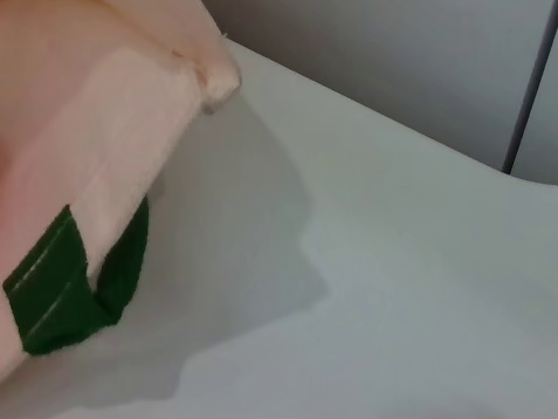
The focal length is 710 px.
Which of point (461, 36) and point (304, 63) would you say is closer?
point (461, 36)

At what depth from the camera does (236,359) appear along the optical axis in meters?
0.245

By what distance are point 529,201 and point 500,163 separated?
0.048 metres

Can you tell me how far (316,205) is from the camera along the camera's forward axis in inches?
11.19

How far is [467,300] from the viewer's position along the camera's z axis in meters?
0.253

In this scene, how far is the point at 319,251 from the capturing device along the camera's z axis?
270 mm

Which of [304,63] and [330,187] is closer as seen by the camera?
[330,187]

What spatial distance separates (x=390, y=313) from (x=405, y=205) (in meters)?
0.050

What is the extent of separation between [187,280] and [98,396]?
51 millimetres

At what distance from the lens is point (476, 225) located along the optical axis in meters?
0.273

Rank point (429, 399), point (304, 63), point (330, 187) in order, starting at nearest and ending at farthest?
point (429, 399), point (330, 187), point (304, 63)

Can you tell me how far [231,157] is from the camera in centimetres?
30.3

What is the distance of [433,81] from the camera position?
322 mm

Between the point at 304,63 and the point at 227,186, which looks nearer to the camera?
the point at 227,186

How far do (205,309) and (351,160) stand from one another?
0.295 feet

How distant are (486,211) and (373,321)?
0.222 ft

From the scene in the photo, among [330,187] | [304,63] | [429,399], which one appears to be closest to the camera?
[429,399]

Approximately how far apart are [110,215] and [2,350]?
0.067m

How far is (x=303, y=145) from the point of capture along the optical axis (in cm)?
30.5

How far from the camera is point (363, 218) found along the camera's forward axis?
279mm

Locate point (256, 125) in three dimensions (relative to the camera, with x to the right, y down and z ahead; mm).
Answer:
(-10, -37, 314)

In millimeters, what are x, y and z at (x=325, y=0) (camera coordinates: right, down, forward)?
(22, -99, 335)

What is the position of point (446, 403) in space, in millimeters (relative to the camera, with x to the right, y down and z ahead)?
(55, 63, 230)
